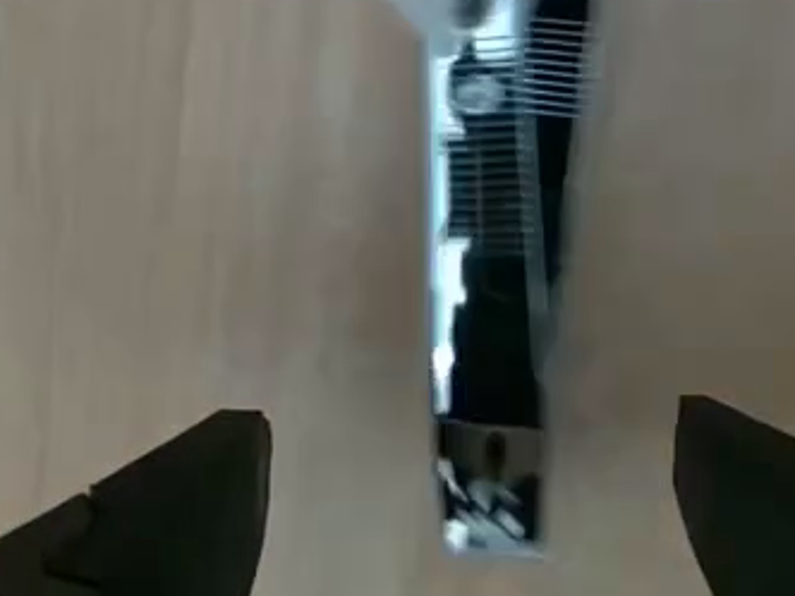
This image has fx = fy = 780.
the silver tube seen at [492, 281] from fingertips, gripper axes: 0.4 cm to the right, 1.7 cm up, 1.2 cm forward.
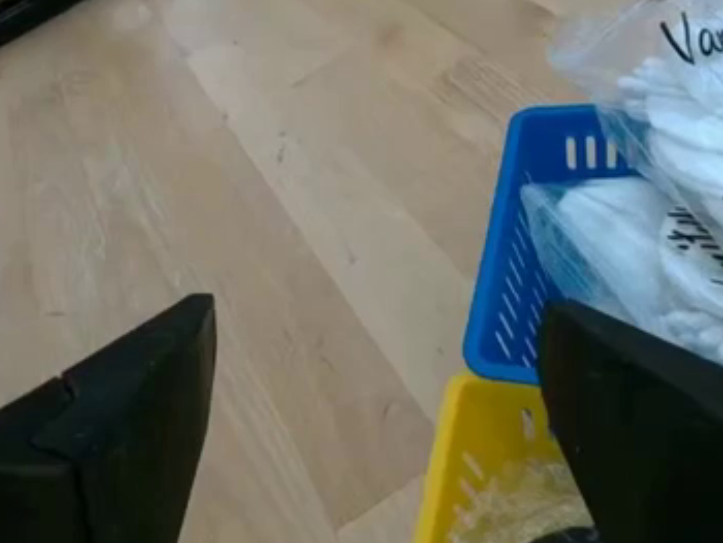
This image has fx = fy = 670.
the yellow bin seen at [490, 449] from fingertips, gripper axes: 3.9 cm to the right, 6.9 cm down, 5.0 cm forward.
